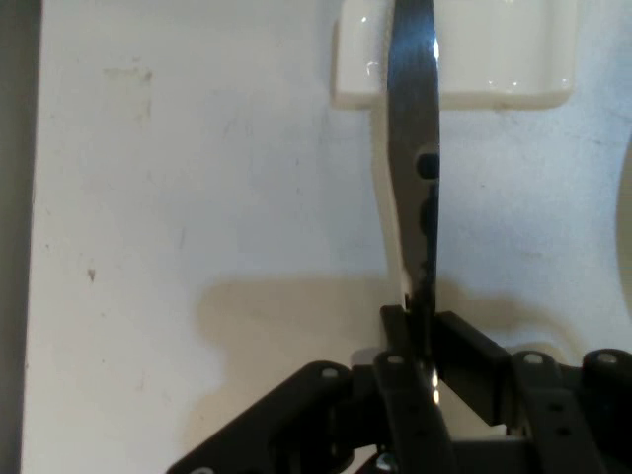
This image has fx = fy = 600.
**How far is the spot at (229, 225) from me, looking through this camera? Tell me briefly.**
Depth: 8.7 inches.

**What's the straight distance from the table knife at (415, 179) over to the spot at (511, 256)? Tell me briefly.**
Somewhere around 2.3 inches.

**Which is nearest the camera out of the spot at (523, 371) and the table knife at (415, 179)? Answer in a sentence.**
The spot at (523, 371) is closer to the camera.

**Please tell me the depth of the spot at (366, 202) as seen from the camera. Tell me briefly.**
Approximately 8.3 inches.

